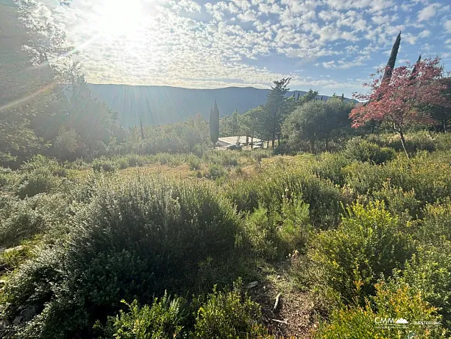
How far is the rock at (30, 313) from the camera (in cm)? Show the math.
Endpoints: (22, 318), (39, 306)
True span ≈ 20.0 cm
Span in the image = √((39 − 22)² + (318 − 306)²) = 21 px
Focal length ≈ 200 px
Distance = focal length × true span ÷ span in the image = 200 × 20.0 ÷ 21 = 190.5 cm
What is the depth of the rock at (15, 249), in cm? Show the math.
Endpoints: (3, 251), (25, 247)
True span ≈ 34.1 cm
Span in the image = √((25 − 3)² + (251 − 247)²) = 22 px
Distance = focal length × true span ÷ span in the image = 200 × 34.1 ÷ 22 = 310.0 cm
